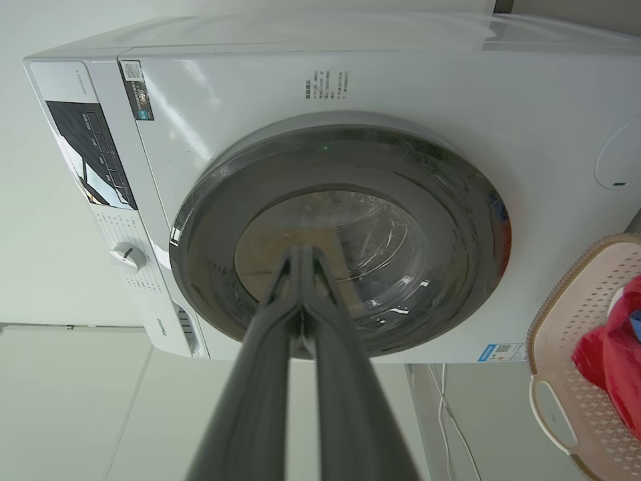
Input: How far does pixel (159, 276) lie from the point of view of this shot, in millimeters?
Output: 542 millimeters
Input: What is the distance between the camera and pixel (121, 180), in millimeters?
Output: 426 millimeters
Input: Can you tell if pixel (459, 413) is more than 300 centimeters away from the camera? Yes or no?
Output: no
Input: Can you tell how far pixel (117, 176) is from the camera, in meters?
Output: 0.421 meters
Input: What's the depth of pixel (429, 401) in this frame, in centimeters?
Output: 137.0 centimeters
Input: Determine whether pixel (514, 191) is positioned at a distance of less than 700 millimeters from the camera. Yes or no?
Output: yes
